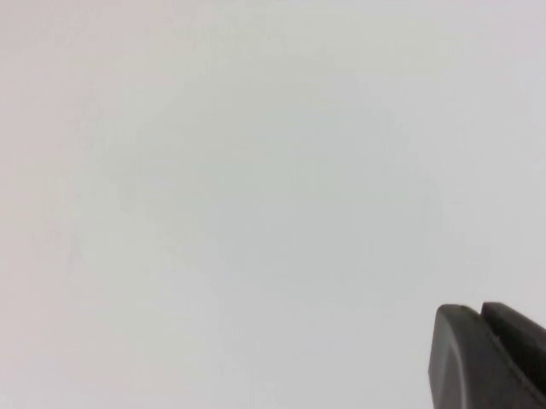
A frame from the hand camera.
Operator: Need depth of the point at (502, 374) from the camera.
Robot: 8.5cm.
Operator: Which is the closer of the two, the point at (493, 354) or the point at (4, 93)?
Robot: The point at (493, 354).
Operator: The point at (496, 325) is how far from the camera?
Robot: 10.3cm.
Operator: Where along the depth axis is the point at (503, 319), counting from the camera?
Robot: 10.5cm.
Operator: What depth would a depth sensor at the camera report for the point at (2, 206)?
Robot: 56.0cm.
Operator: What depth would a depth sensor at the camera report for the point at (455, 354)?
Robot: 9.9cm.
